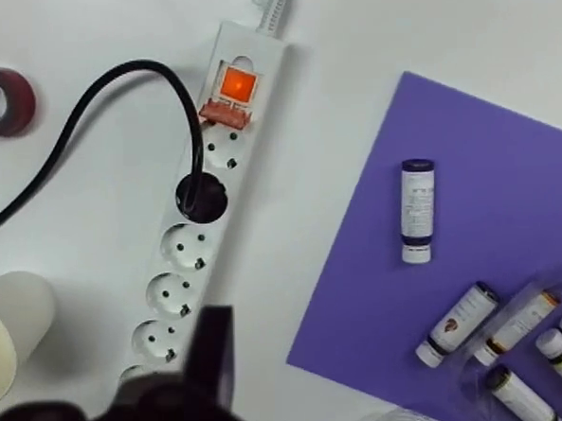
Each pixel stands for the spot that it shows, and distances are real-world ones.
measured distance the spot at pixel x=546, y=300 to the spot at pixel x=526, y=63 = 17.8 cm.
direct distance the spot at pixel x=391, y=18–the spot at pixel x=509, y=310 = 23.3 cm.
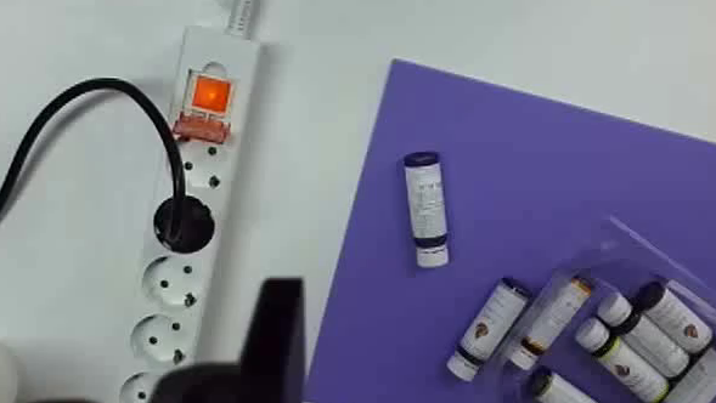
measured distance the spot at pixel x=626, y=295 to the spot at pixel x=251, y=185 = 28.2 cm.
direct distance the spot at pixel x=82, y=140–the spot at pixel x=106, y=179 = 3.1 cm.
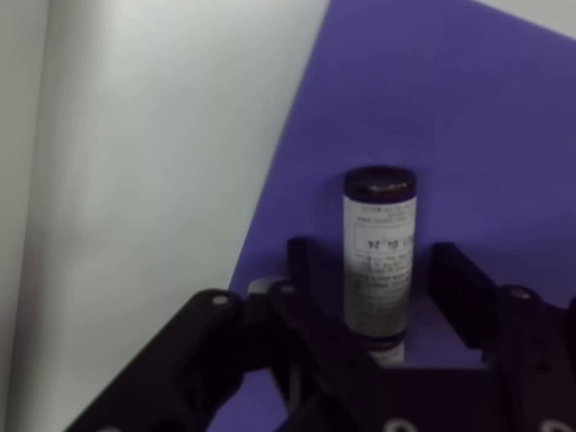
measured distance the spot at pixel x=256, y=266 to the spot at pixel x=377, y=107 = 7.6 cm.
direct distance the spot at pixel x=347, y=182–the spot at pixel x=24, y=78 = 11.1 cm.
